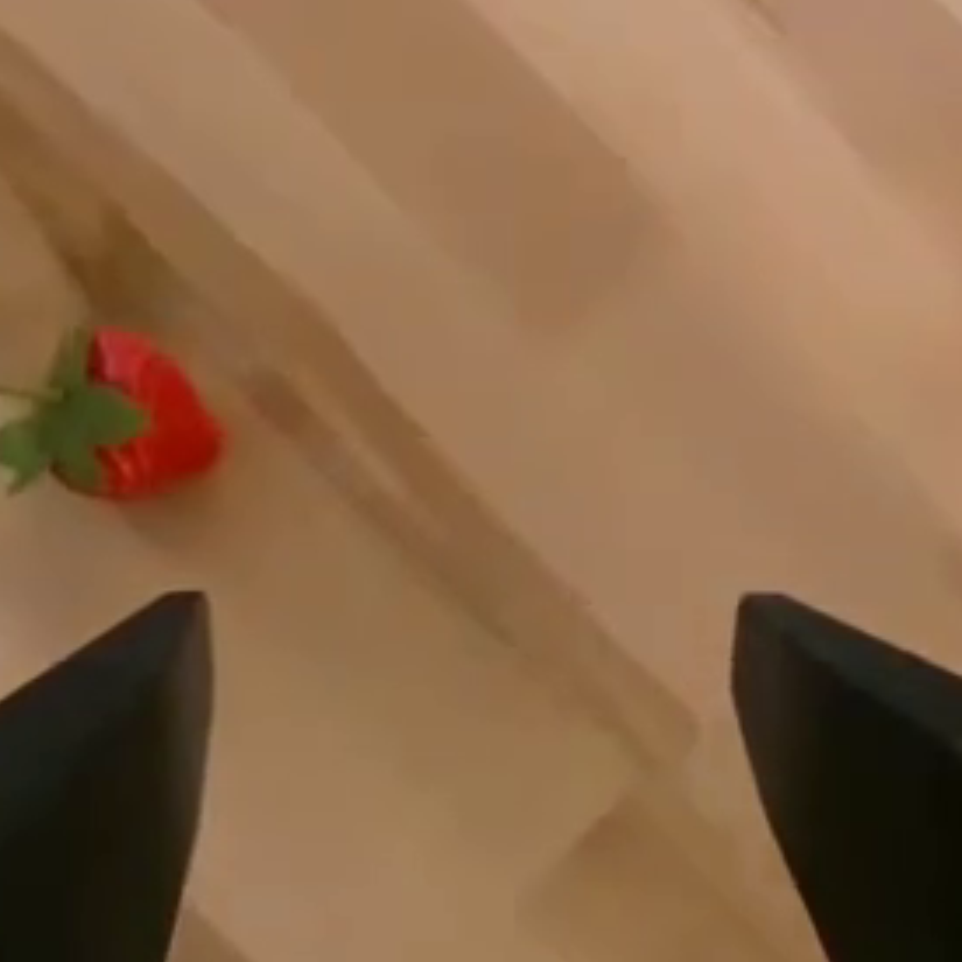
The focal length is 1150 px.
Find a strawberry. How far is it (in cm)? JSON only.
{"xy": [117, 432], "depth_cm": 23.2}
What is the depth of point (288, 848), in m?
0.234
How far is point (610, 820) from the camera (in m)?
0.244
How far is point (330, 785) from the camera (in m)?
0.236
